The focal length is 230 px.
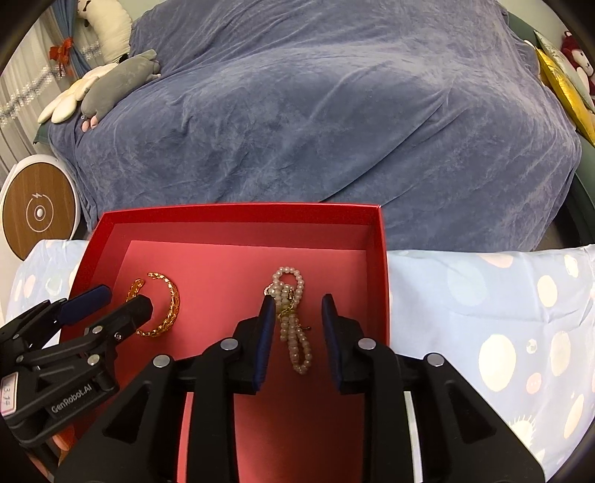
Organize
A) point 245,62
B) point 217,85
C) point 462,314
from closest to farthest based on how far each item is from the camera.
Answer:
point 462,314 → point 217,85 → point 245,62

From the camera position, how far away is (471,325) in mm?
123

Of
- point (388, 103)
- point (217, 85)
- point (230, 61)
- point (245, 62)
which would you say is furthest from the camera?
point (230, 61)

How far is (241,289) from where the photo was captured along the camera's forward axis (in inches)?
6.33

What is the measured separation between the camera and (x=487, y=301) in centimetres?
13.1

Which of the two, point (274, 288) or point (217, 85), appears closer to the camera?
point (274, 288)

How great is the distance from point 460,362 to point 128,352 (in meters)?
0.258

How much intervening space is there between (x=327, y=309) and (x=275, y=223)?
0.239 feet

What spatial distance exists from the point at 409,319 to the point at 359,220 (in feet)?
0.243

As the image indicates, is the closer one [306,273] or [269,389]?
[269,389]

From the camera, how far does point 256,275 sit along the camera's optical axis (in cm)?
16.5

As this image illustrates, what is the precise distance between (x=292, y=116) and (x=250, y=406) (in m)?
0.547

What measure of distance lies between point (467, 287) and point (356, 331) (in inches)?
4.70

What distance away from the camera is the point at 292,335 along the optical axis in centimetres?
13.4

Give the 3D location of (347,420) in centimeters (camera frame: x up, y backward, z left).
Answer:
(-10.8, -10.4, -3.0)

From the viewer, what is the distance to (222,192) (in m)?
0.669

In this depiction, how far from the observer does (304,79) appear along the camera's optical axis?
43.3 cm

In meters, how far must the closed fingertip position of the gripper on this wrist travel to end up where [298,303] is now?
0.020

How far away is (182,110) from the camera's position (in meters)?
0.501

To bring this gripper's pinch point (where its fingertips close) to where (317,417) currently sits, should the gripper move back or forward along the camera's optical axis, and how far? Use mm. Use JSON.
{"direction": "back", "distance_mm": 21}

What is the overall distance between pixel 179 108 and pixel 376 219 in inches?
25.12

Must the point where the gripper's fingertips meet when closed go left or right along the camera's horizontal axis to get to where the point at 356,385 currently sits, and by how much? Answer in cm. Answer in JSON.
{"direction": "right", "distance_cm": 1.9}

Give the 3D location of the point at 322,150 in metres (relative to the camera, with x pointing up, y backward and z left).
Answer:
(0.222, -0.529, -0.061)

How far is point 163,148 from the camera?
578 mm

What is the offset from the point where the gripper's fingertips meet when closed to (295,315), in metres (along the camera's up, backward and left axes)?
(-0.012, -0.015, 0.003)

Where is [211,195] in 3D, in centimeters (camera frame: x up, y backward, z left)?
(14.6, -69.0, 27.6)

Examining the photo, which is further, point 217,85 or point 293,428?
point 217,85
